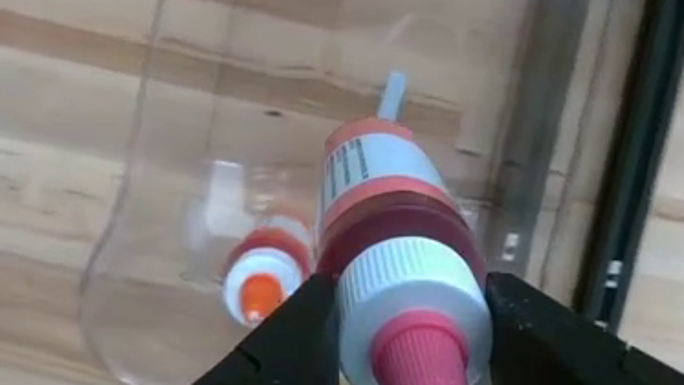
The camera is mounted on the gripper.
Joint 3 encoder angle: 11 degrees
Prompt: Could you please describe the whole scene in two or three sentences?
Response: A dark gripper has a bottle of red liquid with a white cap and a pink tip between its fingers. Next to it is a smaller bottle with a white and orange cap, and there is a clear plastic container around them. The surface below is light wood, and a dark rail runs along the right side.

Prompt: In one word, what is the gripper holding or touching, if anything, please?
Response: Bottle

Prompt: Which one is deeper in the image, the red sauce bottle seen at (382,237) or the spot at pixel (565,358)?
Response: the red sauce bottle seen at (382,237)

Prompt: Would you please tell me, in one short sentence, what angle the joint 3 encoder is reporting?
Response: The joint 3 encoder is reporting 11 degrees.

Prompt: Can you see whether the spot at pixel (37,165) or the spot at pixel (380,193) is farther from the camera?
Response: the spot at pixel (37,165)

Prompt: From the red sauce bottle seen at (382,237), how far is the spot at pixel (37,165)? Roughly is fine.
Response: 26cm

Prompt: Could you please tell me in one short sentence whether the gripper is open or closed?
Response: The gripper is closed around an object.

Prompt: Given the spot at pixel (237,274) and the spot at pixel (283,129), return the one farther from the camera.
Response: the spot at pixel (283,129)

